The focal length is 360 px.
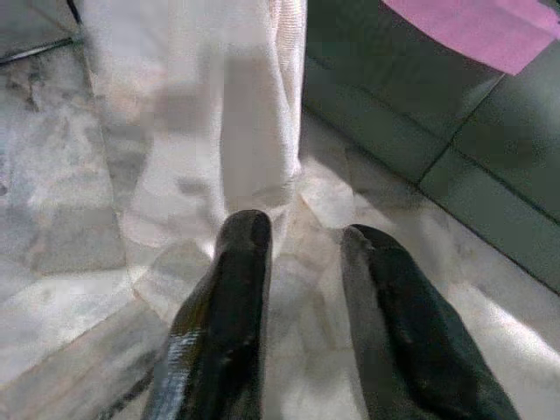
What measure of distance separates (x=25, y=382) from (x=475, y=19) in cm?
107.5

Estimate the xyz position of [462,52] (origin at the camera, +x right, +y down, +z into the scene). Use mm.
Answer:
(317, -279, 615)

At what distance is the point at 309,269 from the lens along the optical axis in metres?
0.81

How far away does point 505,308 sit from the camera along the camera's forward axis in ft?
2.77

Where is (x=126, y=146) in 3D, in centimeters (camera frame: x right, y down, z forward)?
(-40.2, -16.4, 90.6)

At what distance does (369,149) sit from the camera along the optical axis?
3.187 ft

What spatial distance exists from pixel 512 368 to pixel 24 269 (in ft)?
3.47

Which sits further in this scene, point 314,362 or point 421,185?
point 421,185

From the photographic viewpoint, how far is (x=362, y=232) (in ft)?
0.31

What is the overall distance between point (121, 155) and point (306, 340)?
2.084 feet

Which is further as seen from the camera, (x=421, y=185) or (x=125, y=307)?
(x=421, y=185)

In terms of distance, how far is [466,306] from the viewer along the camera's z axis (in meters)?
0.83

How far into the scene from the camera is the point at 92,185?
836 millimetres

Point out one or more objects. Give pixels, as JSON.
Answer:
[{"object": "cloth", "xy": [235, 115]}]

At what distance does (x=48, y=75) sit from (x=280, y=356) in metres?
0.99

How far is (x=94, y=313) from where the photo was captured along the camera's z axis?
68.9 cm

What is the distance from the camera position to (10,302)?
67.6cm
